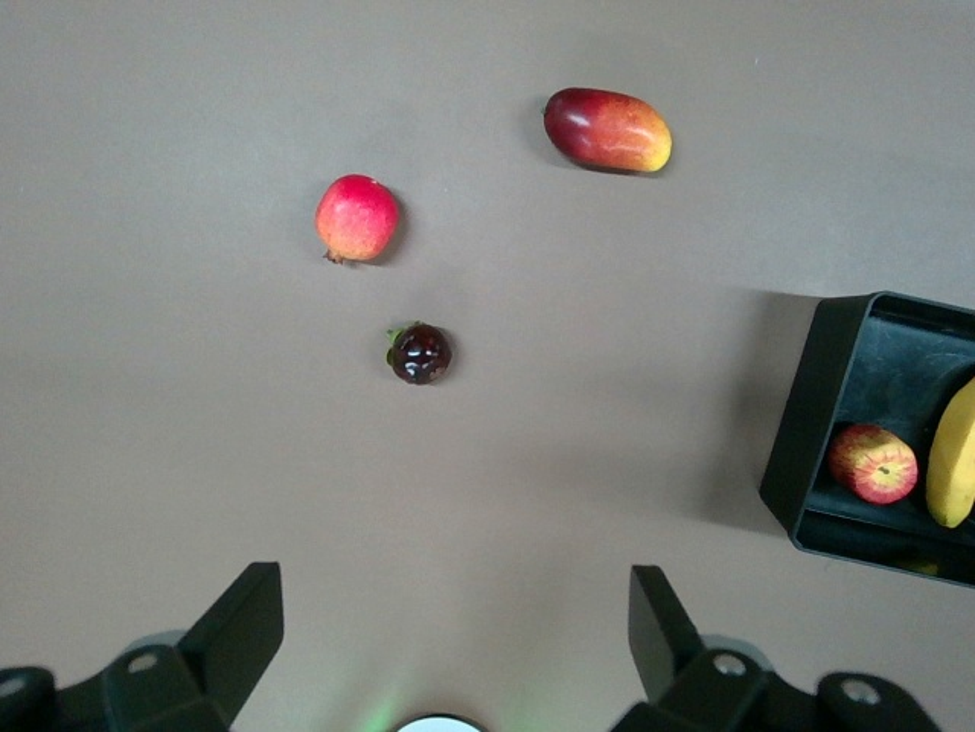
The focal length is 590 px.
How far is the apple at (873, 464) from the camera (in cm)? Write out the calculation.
Actual size: about 6.7 cm
Edge pixels: (854, 493), (893, 434)
Size in the image = sqrt((893 - 854)^2 + (493 - 434)^2) = 71 px
Distance from the camera = focal length * actual size / size in the image = 590 * 6.7 / 71 = 55.7 cm
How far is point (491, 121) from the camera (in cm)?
57.6
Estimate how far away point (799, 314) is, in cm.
59.8
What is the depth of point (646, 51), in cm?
56.0
